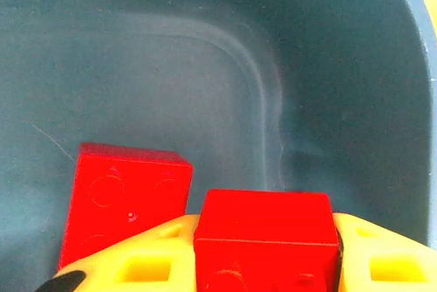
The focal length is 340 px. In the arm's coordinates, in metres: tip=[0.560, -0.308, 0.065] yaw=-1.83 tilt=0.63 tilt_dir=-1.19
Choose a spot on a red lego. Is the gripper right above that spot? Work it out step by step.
Red lego: at (266, 233)
Where the gripper would land: (213, 193)
Gap right in the image ≈ -0.010 m (measured parallel to the ground, though from here the point appears right of the landing spot)
Gap up in the image ≈ 0.011 m (measured parallel to the ground, though from here the point appears below the landing spot)
Image right, in the arm's axes = (cos(yaw), sin(yaw)) = (cos(-1.83), sin(-1.83)) = (-0.256, -0.967)
Image up, in the arm's axes = (-sin(yaw), cos(yaw)) = (0.967, -0.256)
Move = gap right · image right + gap up · image up = -0.010 · (-0.256, -0.967) + 0.011 · (0.967, -0.256) = (0.013, 0.007) m
Goal = tip + move = (0.560, -0.308) + (0.013, 0.007) = (0.573, -0.301) m
Length of the move = √(0.013² + 0.007²) = 0.015 m
Lined up (within 0.02 m)? 0.015 < 0.02, so yes
